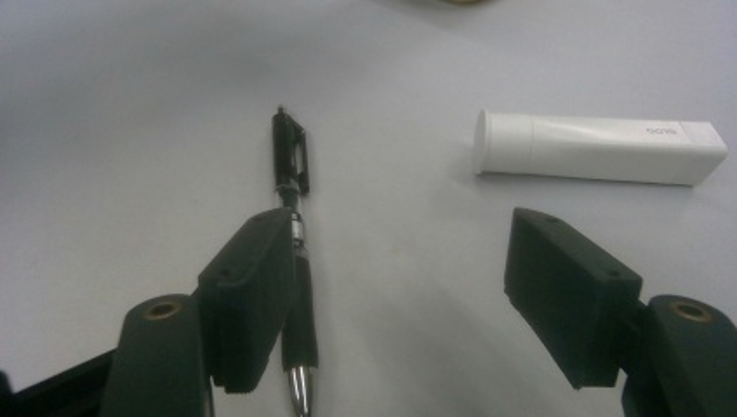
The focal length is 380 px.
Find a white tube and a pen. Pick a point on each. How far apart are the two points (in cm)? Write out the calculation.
White tube: pixel (649, 152), depth ~ 14.3 cm
Pen: pixel (291, 145), depth ~ 17.6 cm
Gap across the image ~ 14.3 cm
Depth gap = 17.6 - 14.3 = 3.3 cm
Straight-line distance = sqrt(gap across the image**2 + depth gap**2) = sqrt(14.3**2 + 3.3**2) = 14.7 cm
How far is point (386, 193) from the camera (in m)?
0.164
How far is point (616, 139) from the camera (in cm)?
14.4
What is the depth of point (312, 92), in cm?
21.4
